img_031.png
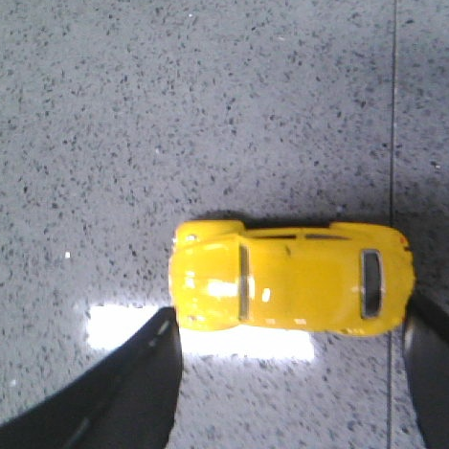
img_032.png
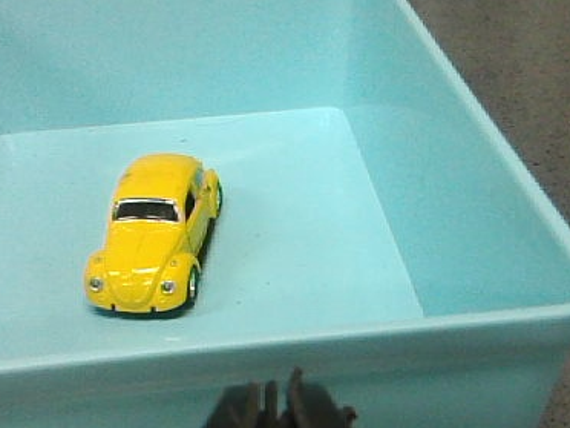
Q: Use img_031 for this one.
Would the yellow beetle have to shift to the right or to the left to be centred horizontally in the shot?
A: left
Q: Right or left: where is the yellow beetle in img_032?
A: left
